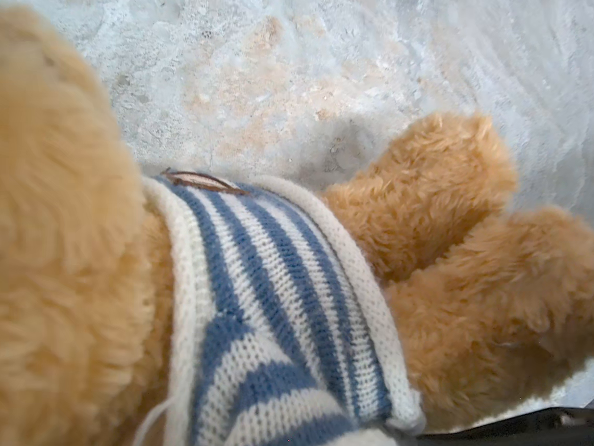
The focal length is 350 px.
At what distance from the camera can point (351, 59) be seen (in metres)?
0.268

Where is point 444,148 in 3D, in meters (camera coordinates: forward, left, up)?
(0.172, -0.069, 0.031)

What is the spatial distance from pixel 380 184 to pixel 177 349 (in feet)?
0.402

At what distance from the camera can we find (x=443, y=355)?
0.385ft

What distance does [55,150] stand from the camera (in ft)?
0.242

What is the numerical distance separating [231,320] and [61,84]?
0.206 feet

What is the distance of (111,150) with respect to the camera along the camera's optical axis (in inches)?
3.28

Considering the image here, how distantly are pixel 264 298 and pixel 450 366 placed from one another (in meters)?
0.071

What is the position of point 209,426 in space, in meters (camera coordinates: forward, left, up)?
(0.075, 0.020, -0.044)

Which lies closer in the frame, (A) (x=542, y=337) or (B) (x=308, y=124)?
(A) (x=542, y=337)

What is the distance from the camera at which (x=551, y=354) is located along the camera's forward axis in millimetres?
118

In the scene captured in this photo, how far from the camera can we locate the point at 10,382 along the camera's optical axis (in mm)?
61

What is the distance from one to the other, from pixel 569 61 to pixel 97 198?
44.2 cm

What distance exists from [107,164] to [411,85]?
0.254 meters

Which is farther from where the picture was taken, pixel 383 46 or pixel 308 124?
pixel 383 46

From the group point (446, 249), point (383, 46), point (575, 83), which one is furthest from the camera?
point (575, 83)

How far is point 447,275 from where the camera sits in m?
0.136

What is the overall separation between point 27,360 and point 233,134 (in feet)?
0.566

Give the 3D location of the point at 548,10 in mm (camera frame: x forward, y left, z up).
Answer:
(372, -243, 187)

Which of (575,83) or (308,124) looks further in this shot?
(575,83)

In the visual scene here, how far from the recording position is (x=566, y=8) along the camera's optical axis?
383 millimetres

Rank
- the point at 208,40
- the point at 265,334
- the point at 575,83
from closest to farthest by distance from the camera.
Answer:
the point at 265,334
the point at 208,40
the point at 575,83

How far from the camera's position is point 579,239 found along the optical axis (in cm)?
12.7
